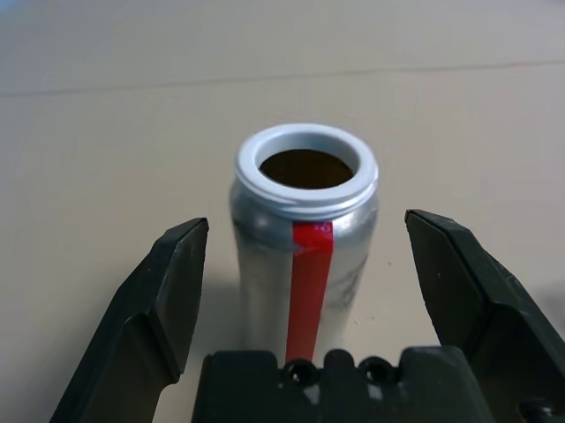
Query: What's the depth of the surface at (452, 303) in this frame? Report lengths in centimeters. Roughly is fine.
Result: About 9 cm.
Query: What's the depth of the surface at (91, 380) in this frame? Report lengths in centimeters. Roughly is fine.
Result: About 6 cm.
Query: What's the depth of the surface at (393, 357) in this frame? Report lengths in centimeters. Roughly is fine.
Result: About 18 cm.
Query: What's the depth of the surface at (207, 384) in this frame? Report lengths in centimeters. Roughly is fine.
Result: About 6 cm.
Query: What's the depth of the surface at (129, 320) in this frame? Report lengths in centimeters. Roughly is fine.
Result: About 7 cm.
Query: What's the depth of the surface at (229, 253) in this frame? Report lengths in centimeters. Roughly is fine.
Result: About 23 cm.
